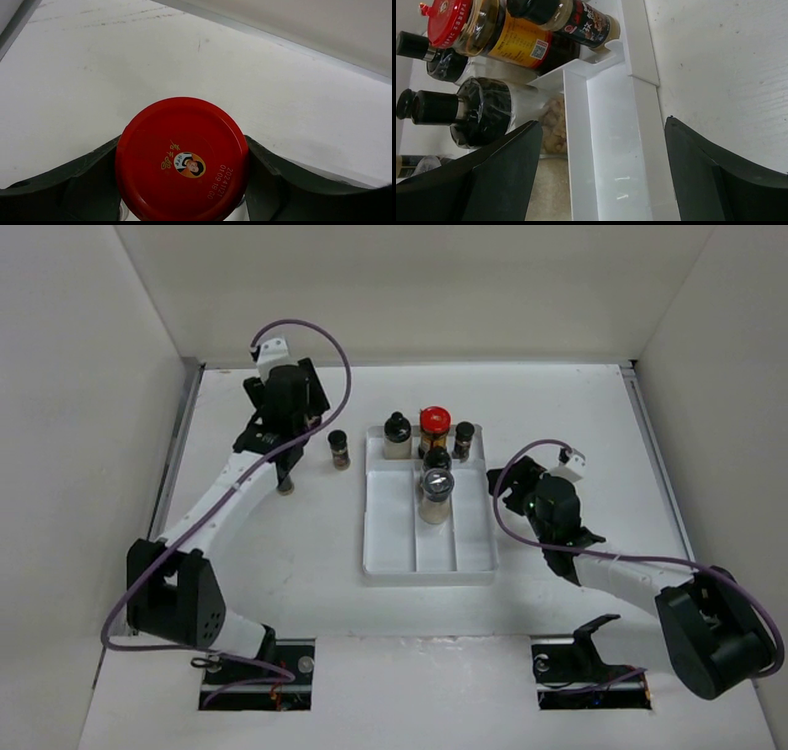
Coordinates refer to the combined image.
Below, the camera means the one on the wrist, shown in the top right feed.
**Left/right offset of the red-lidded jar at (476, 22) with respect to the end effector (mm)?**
left by 106 mm

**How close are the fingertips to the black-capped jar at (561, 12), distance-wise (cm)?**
12.2 cm

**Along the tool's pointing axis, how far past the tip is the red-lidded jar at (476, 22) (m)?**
0.109 m

